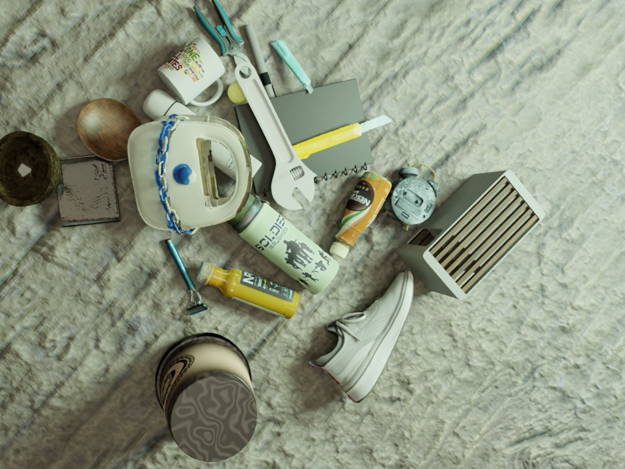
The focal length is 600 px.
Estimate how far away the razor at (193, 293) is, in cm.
106.9
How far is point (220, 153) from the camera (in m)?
1.01
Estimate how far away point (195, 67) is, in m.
1.00
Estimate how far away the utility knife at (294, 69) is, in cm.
107.7
